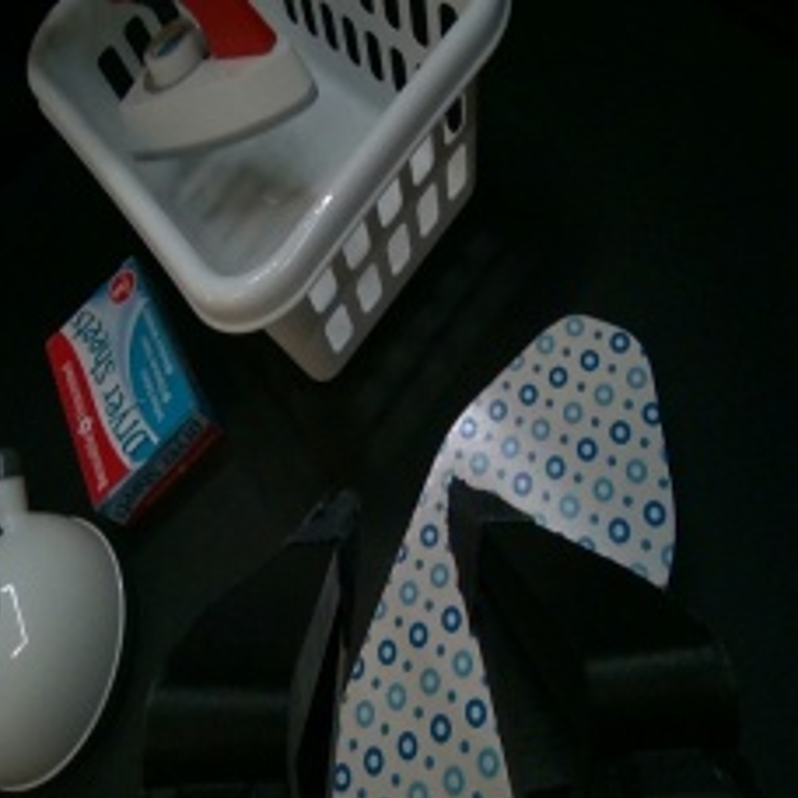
**Which side, right or left, should the arm veer to avoid clipping the board at (554, 446)?
a. right
b. left**
b

**Is more or less of the little box at (127, 379) found on the photo's left half than on its right half?
a. less
b. more**
b

